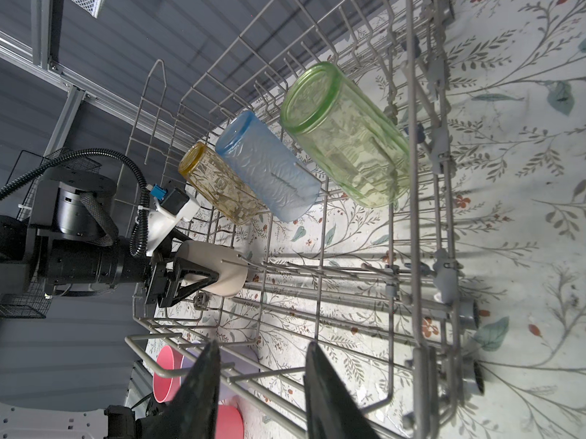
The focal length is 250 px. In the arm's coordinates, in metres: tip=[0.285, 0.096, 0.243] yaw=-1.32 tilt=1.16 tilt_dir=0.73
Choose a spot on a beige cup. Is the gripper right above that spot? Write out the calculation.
Beige cup: pixel (223, 273)
Spot straight below the gripper: (439, 357)
Offset right in the image ≈ -0.236 m
Offset up in the image ≈ 0.104 m
Image right, in the arm's axes = (cos(yaw), sin(yaw)) = (cos(-1.32), sin(-1.32)) = (0.248, -0.969)
Image up, in the arm's axes = (-sin(yaw), cos(yaw)) = (0.969, 0.248)
Move = offset right * image right + offset up * image up = -0.236 * (0.248, -0.969) + 0.104 * (0.969, 0.248) = (0.042, 0.254) m
Target = tip + move = (0.285, 0.096) + (0.042, 0.254) = (0.327, 0.350) m
Length of the move = sqrt(0.042^2 + 0.254^2) = 0.257 m
Lined up (within 0.02 m)? 0.257 >= 0.02, so no
